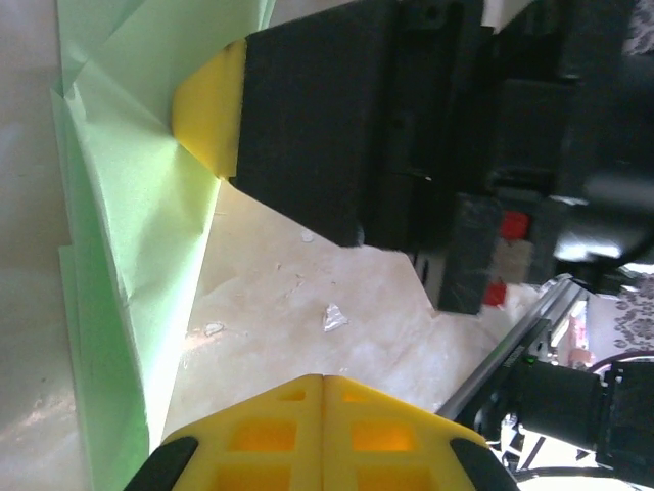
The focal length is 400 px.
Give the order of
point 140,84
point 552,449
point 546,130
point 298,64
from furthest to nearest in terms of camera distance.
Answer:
point 552,449 > point 140,84 > point 298,64 > point 546,130

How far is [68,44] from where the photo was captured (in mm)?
104

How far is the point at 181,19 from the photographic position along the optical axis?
4.95 inches

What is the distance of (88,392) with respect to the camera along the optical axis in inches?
4.47

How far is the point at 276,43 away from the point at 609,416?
344mm

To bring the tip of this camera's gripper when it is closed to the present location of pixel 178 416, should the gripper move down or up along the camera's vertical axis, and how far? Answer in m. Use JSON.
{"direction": "down", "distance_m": 0.022}

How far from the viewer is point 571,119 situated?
69 millimetres

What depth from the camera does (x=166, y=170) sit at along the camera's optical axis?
0.126 metres

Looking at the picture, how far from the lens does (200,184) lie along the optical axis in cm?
13.4

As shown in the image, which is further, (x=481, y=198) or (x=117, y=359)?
(x=117, y=359)

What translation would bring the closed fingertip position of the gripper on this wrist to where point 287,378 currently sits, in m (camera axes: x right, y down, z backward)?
(-0.015, 0.021, -0.076)

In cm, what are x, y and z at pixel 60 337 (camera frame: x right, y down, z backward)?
(-7.0, 2.4, -10.8)

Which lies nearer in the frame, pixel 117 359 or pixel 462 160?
pixel 462 160

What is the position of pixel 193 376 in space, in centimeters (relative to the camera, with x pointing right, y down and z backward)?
(-4.4, 4.4, -13.8)

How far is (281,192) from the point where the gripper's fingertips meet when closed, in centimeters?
5.0

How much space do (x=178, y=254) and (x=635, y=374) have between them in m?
0.338

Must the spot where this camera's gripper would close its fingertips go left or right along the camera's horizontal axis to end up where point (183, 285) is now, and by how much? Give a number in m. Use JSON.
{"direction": "left", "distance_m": 0.046}

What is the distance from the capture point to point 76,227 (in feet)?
0.357

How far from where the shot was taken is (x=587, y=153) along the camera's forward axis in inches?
2.74

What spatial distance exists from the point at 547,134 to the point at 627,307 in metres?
0.638

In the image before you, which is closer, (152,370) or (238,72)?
(238,72)

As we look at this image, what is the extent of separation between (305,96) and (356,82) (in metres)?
0.012

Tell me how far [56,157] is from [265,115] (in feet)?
0.187

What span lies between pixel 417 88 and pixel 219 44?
7.8 cm

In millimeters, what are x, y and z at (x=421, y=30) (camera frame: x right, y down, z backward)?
(23, -49, -89)

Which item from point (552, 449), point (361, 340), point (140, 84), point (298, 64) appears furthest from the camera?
point (552, 449)

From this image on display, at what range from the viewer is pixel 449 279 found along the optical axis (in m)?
0.079
